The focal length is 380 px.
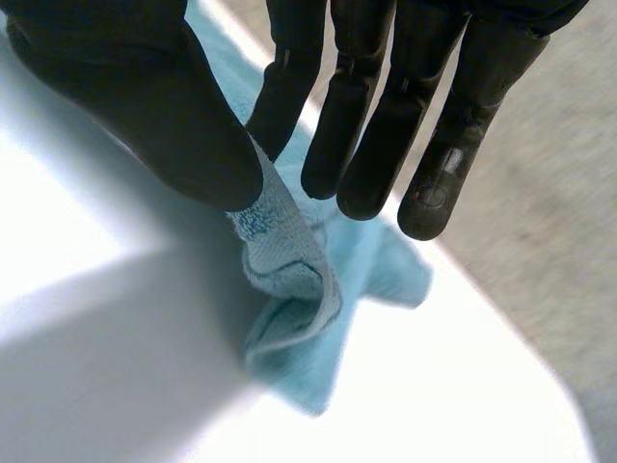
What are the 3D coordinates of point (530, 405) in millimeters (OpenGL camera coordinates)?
(284, -223, -473)

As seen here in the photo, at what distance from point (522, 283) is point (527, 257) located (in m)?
0.043

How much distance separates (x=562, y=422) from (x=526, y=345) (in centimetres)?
11.9

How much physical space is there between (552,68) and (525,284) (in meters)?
0.313

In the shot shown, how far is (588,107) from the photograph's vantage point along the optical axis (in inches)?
20.08

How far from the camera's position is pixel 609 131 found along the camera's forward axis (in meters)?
0.505

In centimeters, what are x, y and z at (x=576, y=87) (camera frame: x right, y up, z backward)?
(37.0, 19.2, -51.1)

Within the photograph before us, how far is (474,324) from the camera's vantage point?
0.517 meters

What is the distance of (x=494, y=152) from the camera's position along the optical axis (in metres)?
0.570

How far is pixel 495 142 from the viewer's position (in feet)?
1.860

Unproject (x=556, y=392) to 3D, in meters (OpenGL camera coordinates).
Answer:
(0.368, -0.240, -0.550)

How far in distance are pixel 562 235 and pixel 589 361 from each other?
0.196 meters

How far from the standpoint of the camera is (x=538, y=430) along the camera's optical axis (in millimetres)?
449

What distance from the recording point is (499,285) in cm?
60.1

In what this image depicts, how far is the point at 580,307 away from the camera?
21.94 inches

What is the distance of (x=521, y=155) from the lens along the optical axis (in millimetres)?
556

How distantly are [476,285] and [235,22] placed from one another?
2.083 ft

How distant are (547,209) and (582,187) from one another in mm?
52
